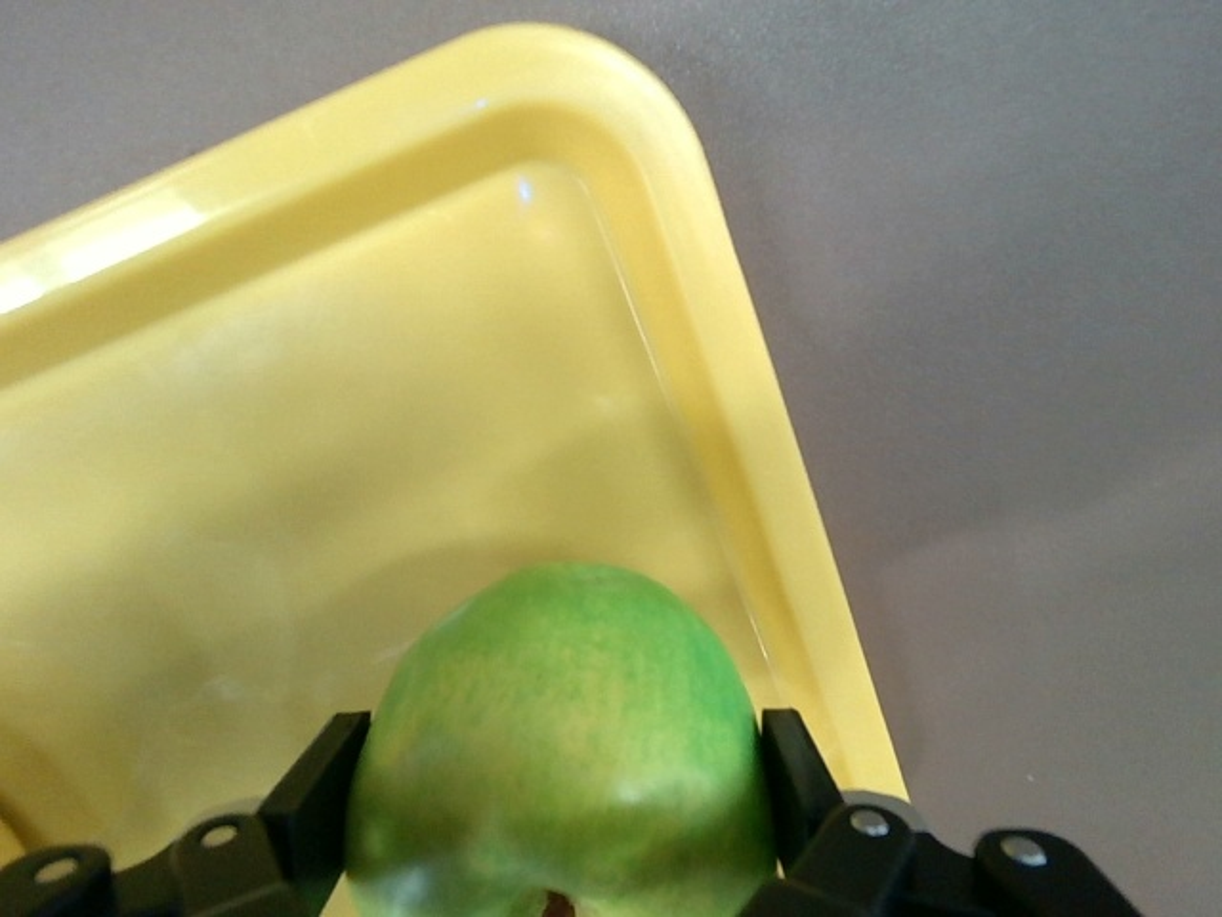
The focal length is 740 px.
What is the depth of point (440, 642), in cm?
13.8
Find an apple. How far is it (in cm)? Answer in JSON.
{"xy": [564, 744], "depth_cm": 11.8}
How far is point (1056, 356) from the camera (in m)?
0.202
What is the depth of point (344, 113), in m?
0.140
